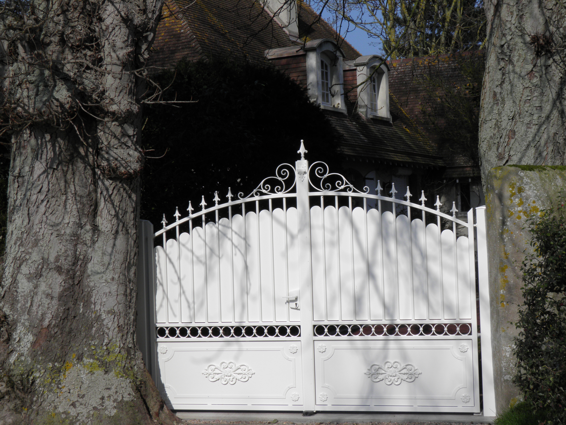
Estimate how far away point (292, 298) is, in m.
8.901
